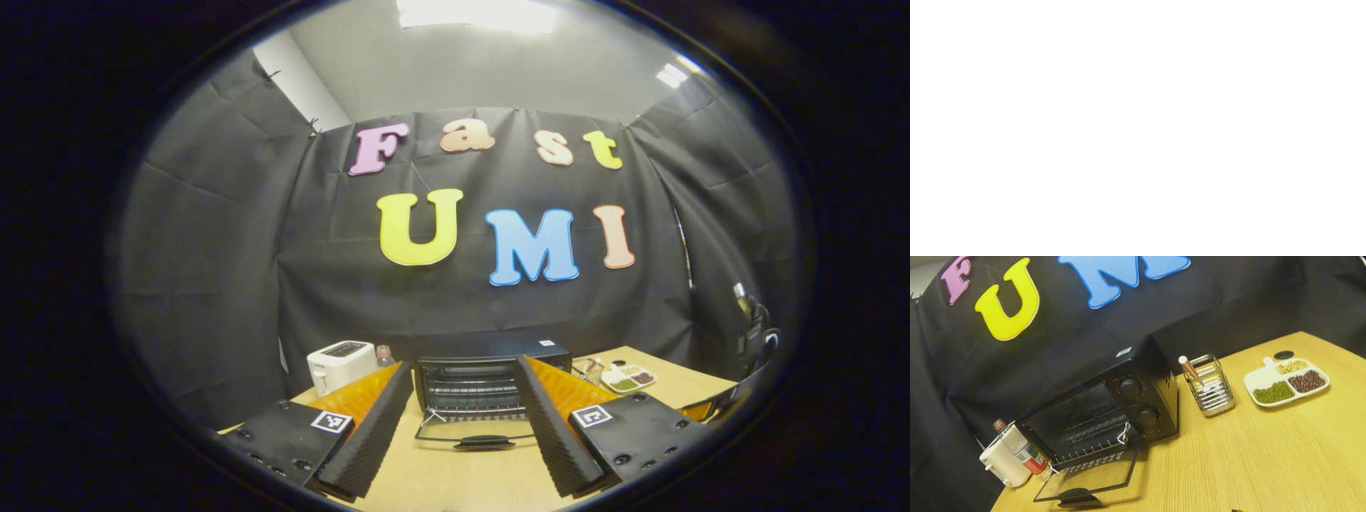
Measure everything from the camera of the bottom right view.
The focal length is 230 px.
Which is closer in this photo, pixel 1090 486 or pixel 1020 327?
pixel 1090 486

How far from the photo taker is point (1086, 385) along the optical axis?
39.6 centimetres

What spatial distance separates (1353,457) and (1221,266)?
635mm

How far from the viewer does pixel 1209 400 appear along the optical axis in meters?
0.414

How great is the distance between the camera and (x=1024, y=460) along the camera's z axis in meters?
0.504

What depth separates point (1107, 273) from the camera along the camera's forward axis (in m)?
0.634

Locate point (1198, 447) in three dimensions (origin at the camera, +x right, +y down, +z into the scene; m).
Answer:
(0.102, 0.119, 0.354)

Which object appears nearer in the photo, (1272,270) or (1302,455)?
(1302,455)

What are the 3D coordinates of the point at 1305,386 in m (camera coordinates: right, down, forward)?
(0.294, -0.008, 0.324)

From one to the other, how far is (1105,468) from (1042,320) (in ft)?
2.017

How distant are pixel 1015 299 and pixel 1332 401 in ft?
3.189

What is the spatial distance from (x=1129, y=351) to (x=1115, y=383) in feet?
0.254

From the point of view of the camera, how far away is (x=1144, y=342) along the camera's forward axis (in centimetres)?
49.7

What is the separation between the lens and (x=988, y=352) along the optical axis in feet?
2.600

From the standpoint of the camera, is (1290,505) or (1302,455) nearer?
(1290,505)

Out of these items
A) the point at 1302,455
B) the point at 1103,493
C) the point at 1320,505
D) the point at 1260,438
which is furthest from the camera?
the point at 1103,493

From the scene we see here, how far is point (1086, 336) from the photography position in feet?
2.383

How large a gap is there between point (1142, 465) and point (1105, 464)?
0.080 meters

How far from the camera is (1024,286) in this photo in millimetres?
680

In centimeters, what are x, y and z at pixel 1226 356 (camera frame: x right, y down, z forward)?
(26.7, -10.7, 66.4)

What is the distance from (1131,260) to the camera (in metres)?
0.604

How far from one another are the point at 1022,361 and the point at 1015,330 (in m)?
0.140

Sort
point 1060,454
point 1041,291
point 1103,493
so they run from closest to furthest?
1. point 1103,493
2. point 1060,454
3. point 1041,291
